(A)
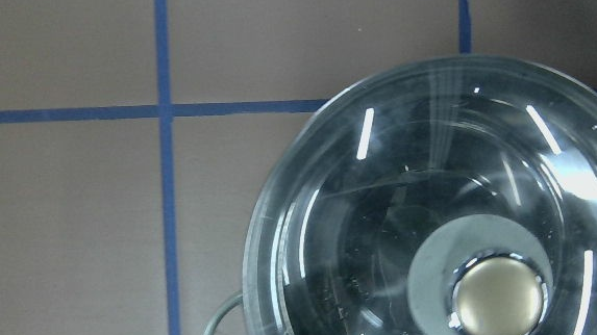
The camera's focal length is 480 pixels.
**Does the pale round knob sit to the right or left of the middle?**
right

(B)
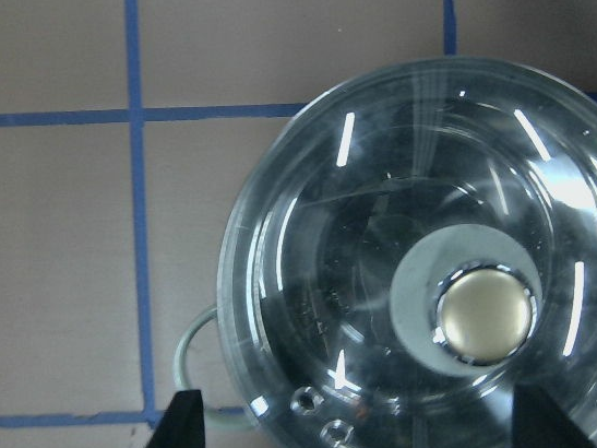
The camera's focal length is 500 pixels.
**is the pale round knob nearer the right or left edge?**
right

